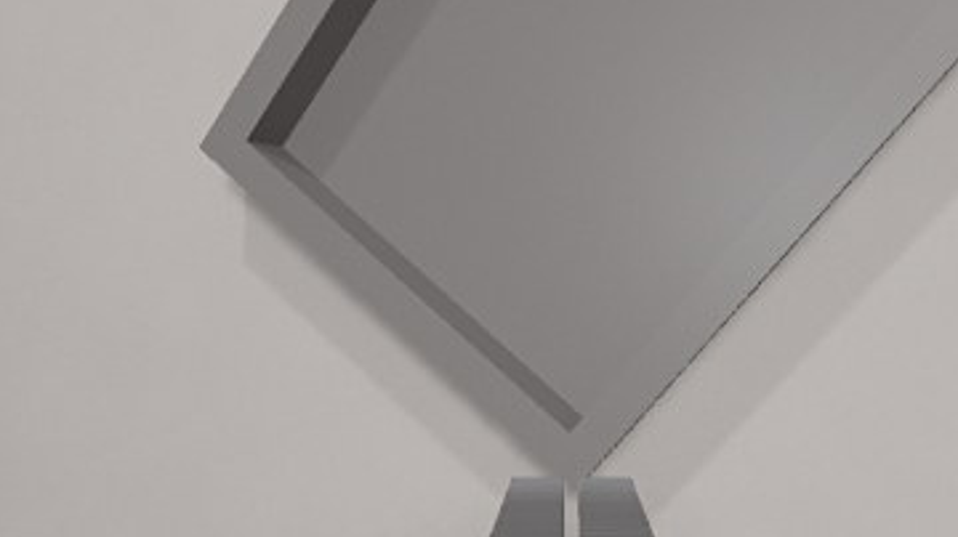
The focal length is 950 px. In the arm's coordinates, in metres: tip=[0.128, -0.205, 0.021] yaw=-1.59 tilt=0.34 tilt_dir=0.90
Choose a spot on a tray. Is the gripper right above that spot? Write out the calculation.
Tray: at (645, 49)
Spot straight below the gripper: (685, 388)
Gap right in the picture ≈ -0.009 m
Gap up in the picture ≈ 0.065 m
Picture right, in the arm's axes = (cos(yaw), sin(yaw)) = (cos(-1.59), sin(-1.59)) = (-0.019, -1.000)
Picture up, in the arm's axes = (-sin(yaw), cos(yaw)) = (1.000, -0.019)
Move = gap right × picture right + gap up × picture up = -0.009 × (-0.019, -1.000) + 0.065 × (1.000, -0.019) = (0.065, 0.008) m
New position = tip + move = (0.128, -0.205) + (0.065, 0.008) = (0.193, -0.197) m
Length of the move = √(0.065² + 0.008²) = 0.065 m
Lined up (within 0.02 m)? 0.065 ≥ 0.02, so no
